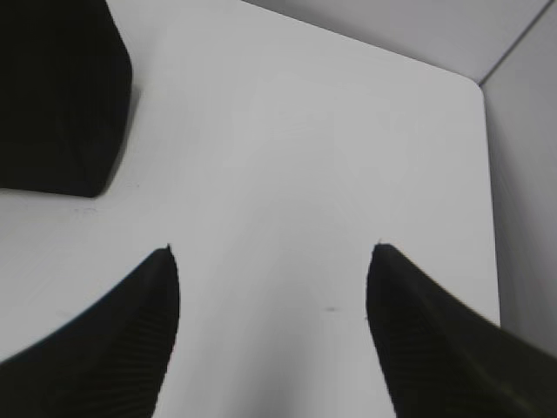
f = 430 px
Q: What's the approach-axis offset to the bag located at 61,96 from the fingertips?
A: About 228 millimetres, forward only.
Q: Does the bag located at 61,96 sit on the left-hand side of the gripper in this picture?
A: yep
